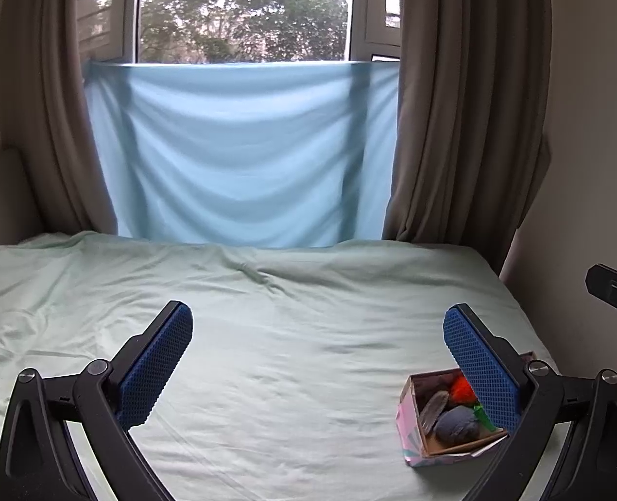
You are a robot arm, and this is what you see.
Which would the camera see as farther away: the point at (144, 304) or the point at (280, 240)?
Answer:
point at (280, 240)
How far away does the point at (182, 206) sit from the point where this was shot? (Unit: cm) Digits only.
Answer:
118.5
The point at (123, 158) — depth? (Unit: cm) Digits only.
Answer:
106.3
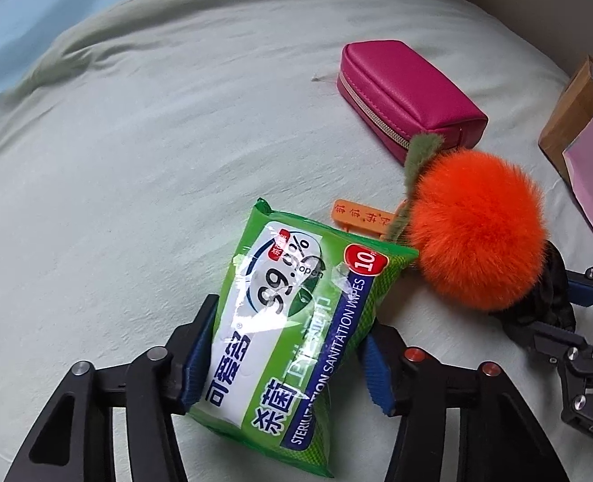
Which would the camera see as farther away: the point at (314, 9) or the point at (510, 216)?
Answer:
point at (314, 9)
How far away does the point at (265, 245) sit from the point where this was shot? (Unit: cm) Digits only.
Answer:
9.8
The point at (344, 15) — depth? (Unit: cm) Digits only.
Answer:
23.6
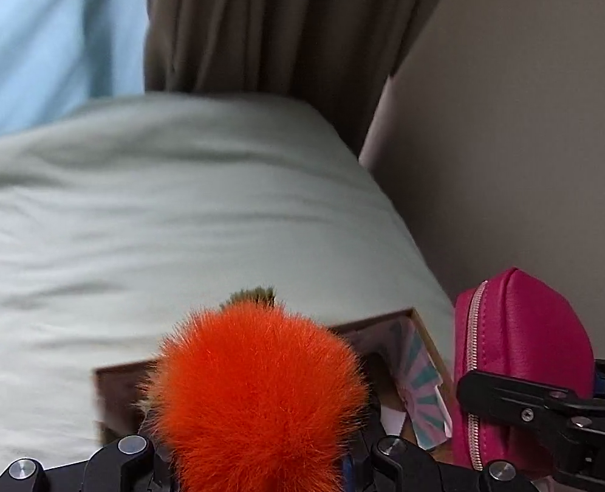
Which would the camera see as farther away: the point at (215, 225) or the point at (572, 349)?
Answer:
point at (215, 225)
How far away does the point at (413, 55) sit from the point where this was shot? (Unit: cm) Digits only.
Answer:
72.9
The point at (183, 109) — depth? (Unit: cm) Digits only.
Answer:
60.5
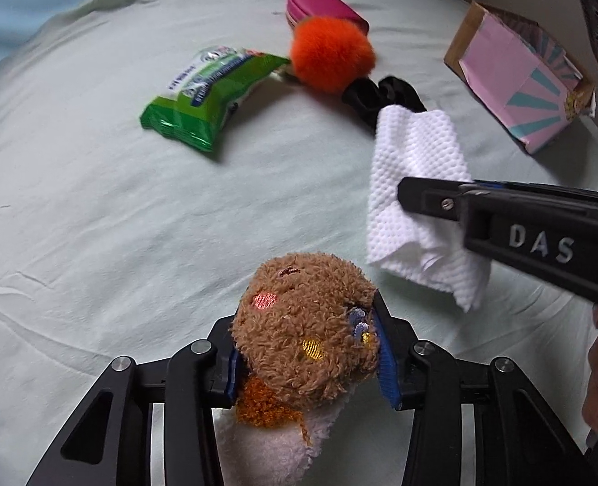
Which would the camera see as farther away: the point at (158, 252) or the point at (290, 68)?
Answer:
point at (290, 68)
How far away does the point at (314, 416) sit from the point where this was shot? (Unit: cm) Digits only.
Answer:
7.6
The point at (440, 248) — depth? (Unit: cm) Digits only.
Answer:
12.1
